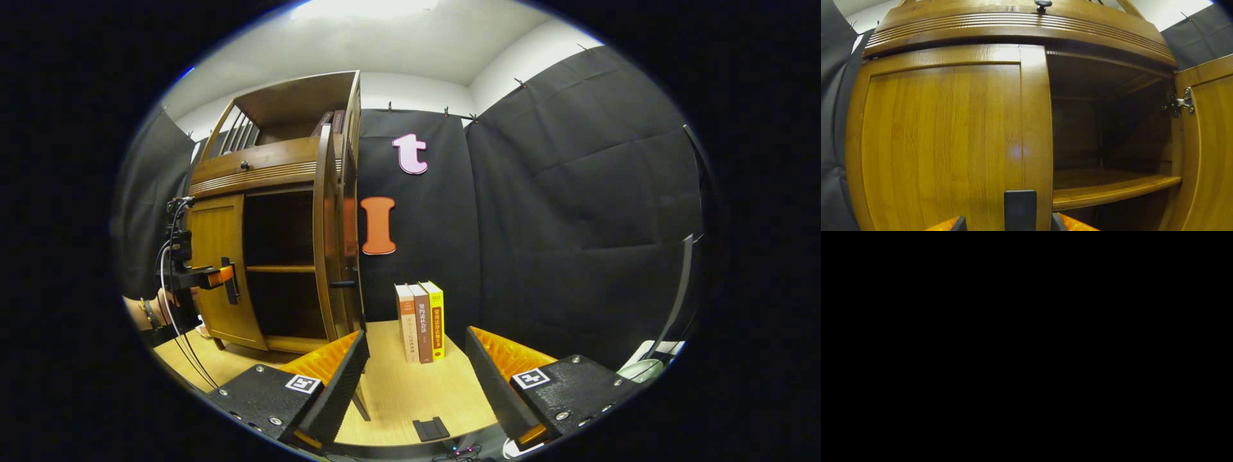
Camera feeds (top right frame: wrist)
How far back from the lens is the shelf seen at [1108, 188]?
Roughly 24.8 centimetres from the viewpoint.
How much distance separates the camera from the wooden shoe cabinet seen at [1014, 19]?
The depth is 22.8 centimetres.
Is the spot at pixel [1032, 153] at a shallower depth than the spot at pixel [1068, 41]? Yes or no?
Yes.
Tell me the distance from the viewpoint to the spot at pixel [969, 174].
The spot at pixel [969, 174] sits about 18.6 centimetres away.
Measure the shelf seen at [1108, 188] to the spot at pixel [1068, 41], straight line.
26.6 centimetres
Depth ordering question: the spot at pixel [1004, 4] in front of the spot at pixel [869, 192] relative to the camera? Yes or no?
No.
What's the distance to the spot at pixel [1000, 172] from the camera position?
19.2 centimetres, roughly.
